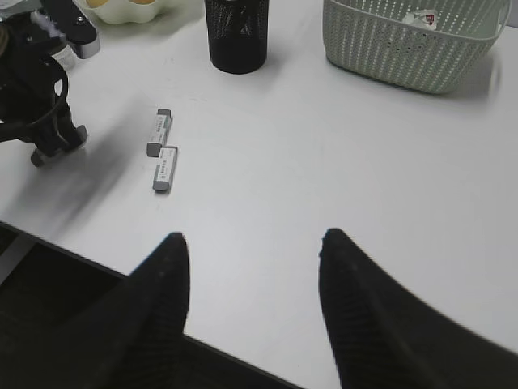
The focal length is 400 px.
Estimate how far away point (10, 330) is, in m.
1.097
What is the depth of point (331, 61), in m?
0.517
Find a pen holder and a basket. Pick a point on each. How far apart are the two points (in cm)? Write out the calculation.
Pen holder: at (236, 22), depth ≈ 45.7 cm
Basket: at (367, 42), depth ≈ 46.2 cm
Offset in the image plane ≈ 15.3 cm
Depth offset = 46.2 - 45.7 = 0.5 cm
Distance = √(offset in the image plane² + depth offset²) = √(15.3² + 0.5²) = 15.3 cm
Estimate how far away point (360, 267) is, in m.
0.094
